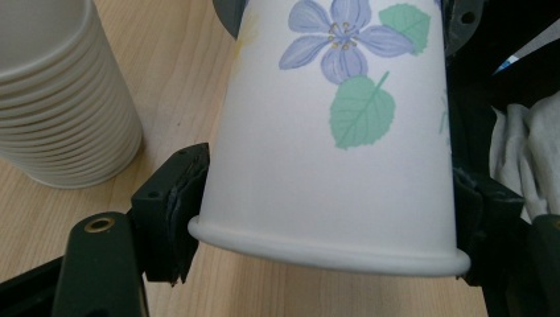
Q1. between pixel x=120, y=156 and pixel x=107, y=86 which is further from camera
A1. Pixel x=120, y=156.

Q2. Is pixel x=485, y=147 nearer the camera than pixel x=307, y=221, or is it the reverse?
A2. Pixel x=307, y=221.

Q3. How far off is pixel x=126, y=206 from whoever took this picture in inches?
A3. 6.8 in.

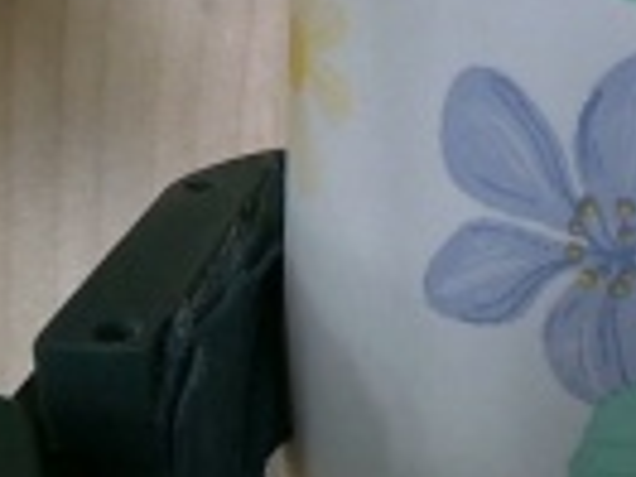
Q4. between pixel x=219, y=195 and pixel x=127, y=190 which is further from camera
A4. Pixel x=127, y=190.

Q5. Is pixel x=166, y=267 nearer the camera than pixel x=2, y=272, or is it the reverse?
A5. Pixel x=166, y=267.

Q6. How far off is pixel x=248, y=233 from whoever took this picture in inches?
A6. 3.2 in.

